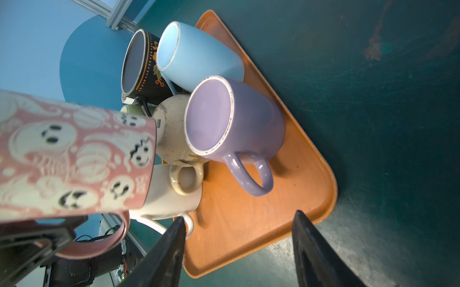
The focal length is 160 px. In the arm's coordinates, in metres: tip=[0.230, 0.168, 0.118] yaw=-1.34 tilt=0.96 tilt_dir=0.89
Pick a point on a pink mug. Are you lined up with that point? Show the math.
Pink mug: at (74, 154)
Where the gripper would land if lowered vertically: (295, 200)
Gap right in the image: about -0.098 m
Gap up in the image: about 0.039 m
Image right, in the arm's axes = (cos(yaw), sin(yaw)) = (cos(-1.34), sin(-1.34)) = (0.229, -0.973)
Image up, in the arm's axes = (-sin(yaw), cos(yaw)) = (0.973, 0.229)
Move = gap right * image right + gap up * image up = -0.098 * (0.229, -0.973) + 0.039 * (0.973, 0.229) = (0.016, 0.104) m
Goal = tip + move = (0.230, 0.168) + (0.016, 0.104) = (0.246, 0.272) m
Distance to move = sqrt(0.016^2 + 0.104^2) = 0.105 m
Lined up (within 0.02 m)? 0.105 >= 0.02, so no
